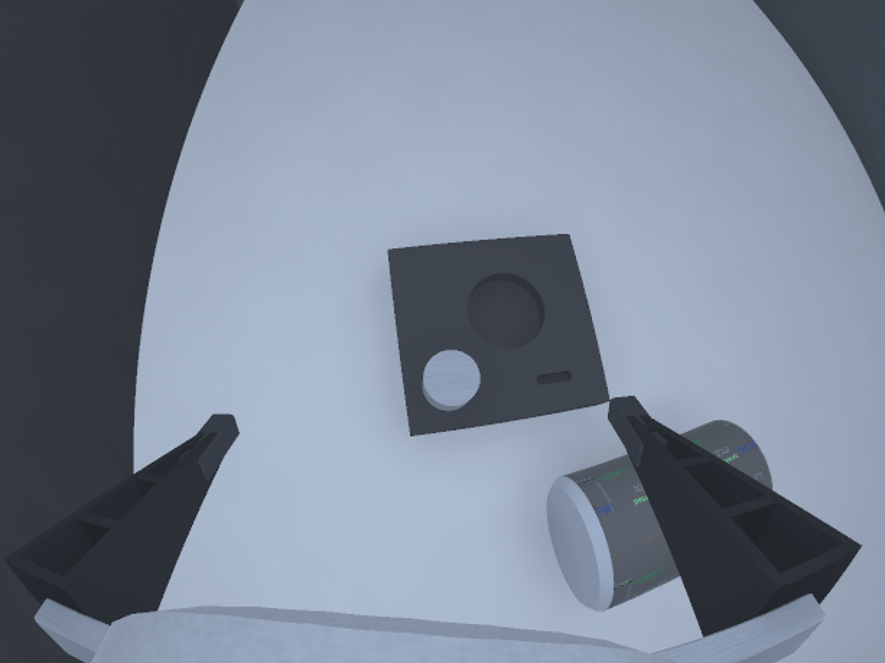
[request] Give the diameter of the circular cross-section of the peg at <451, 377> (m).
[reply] 0.03
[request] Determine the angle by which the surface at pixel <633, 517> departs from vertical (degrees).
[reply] 68
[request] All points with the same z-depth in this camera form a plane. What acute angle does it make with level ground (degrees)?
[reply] 17
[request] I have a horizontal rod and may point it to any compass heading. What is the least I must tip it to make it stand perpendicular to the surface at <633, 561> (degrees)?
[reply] 82
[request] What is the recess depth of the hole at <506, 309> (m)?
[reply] 0.01
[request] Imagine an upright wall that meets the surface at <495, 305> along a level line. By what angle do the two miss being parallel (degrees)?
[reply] 90
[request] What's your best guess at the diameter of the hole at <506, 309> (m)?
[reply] 0.04
